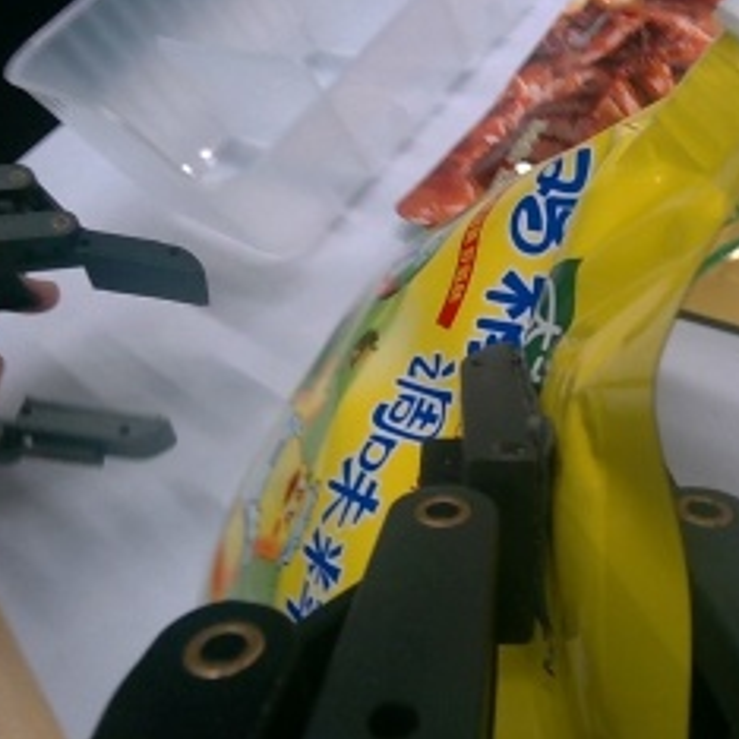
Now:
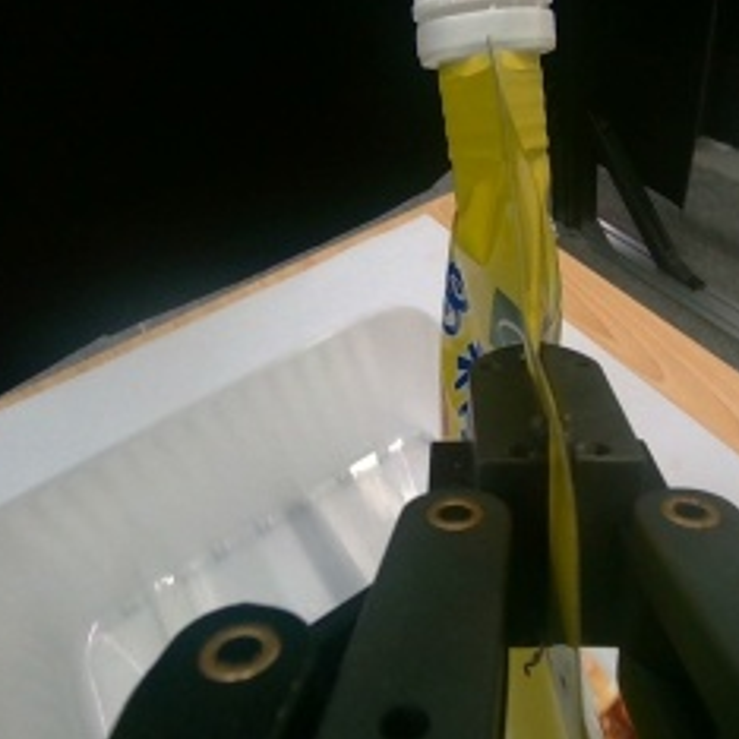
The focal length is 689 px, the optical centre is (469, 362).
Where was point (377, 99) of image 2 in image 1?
out of view
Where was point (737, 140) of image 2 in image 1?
out of view
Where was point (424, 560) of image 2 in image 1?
on the gripper
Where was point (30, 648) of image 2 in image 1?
[120, 162]
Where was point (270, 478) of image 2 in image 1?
[274, 20]
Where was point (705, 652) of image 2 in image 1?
on the gripper
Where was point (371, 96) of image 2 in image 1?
out of view
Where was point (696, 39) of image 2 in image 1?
out of view
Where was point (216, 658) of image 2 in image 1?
on the gripper
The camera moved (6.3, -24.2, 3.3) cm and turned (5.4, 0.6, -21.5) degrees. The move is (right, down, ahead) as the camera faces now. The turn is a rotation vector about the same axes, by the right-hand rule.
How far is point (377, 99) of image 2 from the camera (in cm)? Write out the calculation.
Match in image 1: out of view, so can't triangulate
Depth by eye ≈ 132.0 cm
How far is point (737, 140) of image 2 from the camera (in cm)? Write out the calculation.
Match in image 1: out of view, so can't triangulate
Depth by eye ≈ 177.7 cm
